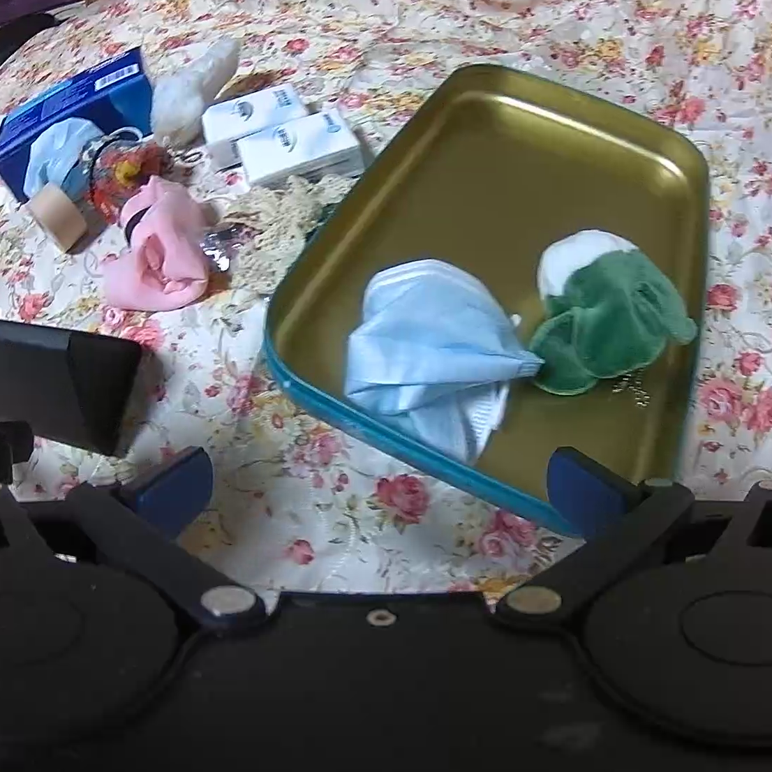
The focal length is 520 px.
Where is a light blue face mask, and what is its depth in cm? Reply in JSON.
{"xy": [427, 354], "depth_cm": 21.0}
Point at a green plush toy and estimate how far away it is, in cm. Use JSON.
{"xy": [602, 312], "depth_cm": 22.1}
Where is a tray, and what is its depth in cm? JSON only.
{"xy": [615, 144], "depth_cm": 35.0}
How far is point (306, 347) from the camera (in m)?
0.25
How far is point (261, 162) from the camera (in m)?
0.31
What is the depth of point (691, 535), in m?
0.07
